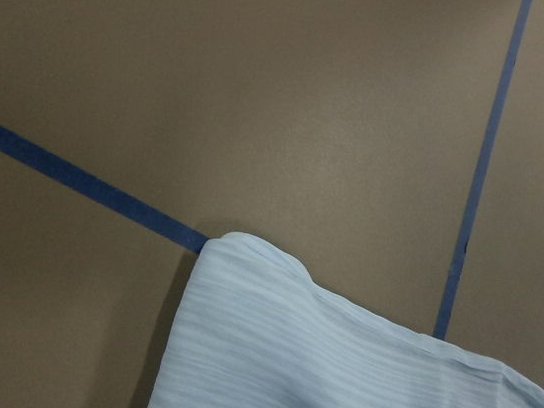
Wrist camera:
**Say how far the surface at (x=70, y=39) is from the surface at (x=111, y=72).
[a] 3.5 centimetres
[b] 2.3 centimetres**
[b] 2.3 centimetres

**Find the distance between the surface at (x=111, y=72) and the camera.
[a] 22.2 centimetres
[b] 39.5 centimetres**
[a] 22.2 centimetres

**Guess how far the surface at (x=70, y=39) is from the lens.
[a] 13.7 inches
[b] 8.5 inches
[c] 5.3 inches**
[b] 8.5 inches

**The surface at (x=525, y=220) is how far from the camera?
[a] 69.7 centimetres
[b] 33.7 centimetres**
[b] 33.7 centimetres

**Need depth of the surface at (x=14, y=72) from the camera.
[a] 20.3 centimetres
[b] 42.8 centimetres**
[a] 20.3 centimetres

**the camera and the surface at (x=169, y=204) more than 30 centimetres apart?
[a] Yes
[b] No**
[b] No

